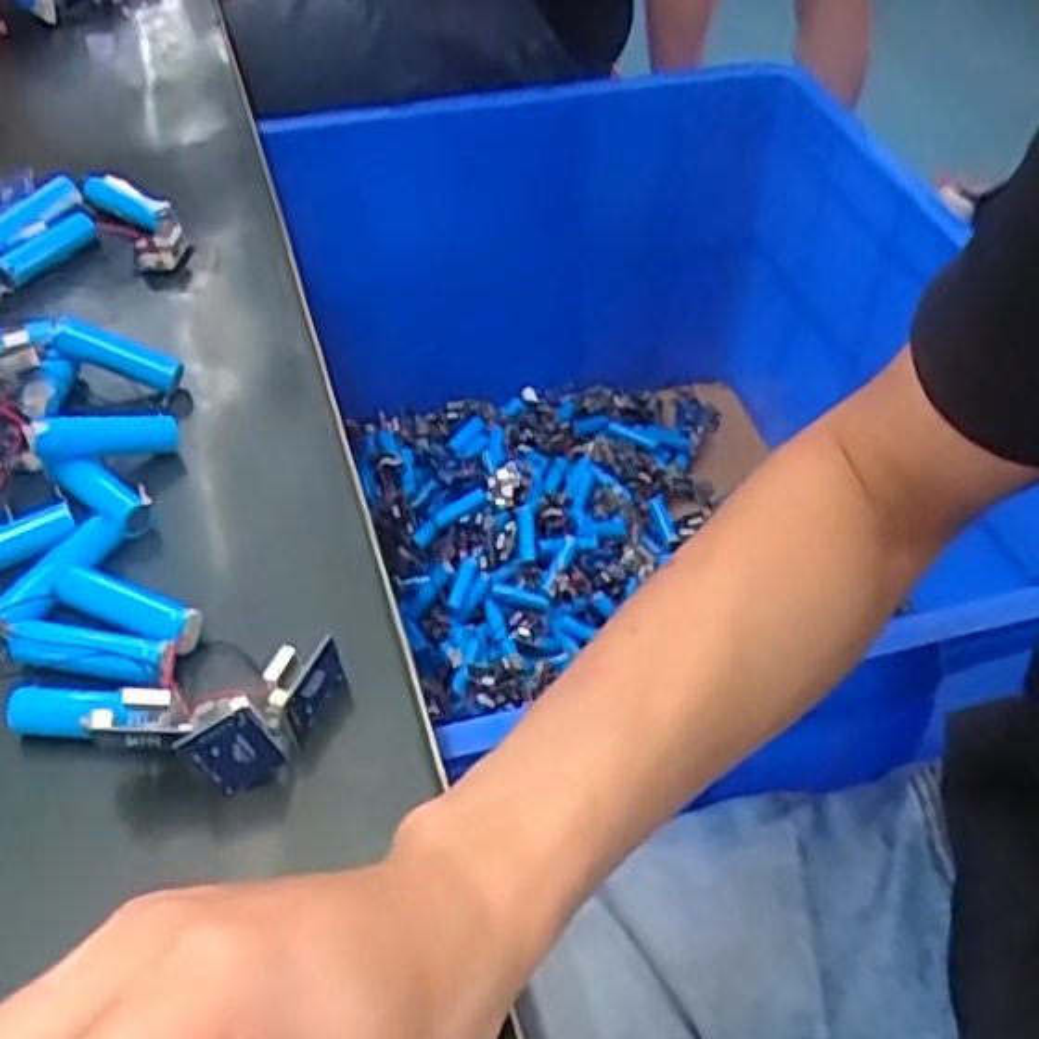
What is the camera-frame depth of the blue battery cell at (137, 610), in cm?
35.4
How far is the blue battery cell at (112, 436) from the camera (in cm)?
41.2
